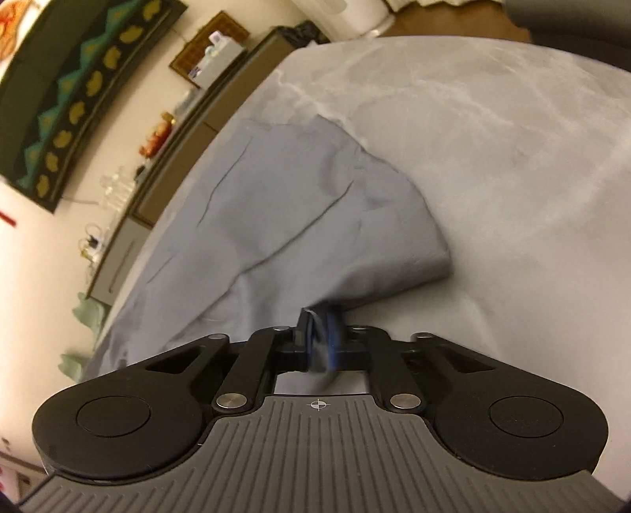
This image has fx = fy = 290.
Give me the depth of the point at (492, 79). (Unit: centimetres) 19.0 cm
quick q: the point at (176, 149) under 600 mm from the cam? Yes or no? No
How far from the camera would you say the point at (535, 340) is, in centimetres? 11.3 cm
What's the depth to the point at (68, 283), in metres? 1.535 m
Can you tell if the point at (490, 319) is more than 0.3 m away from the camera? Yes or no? No
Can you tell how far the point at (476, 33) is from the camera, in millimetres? 880 mm
